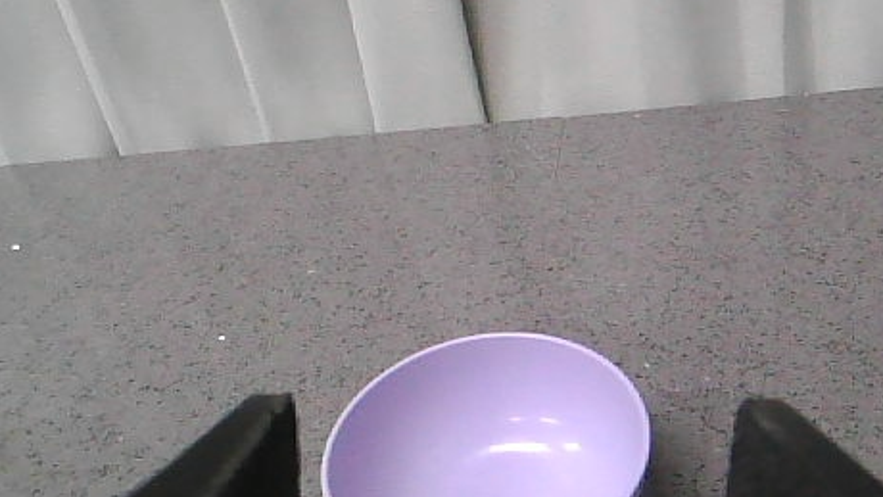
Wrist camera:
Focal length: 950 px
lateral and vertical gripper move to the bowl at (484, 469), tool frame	12 mm to the left, 182 mm down
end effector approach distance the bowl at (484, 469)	261 mm
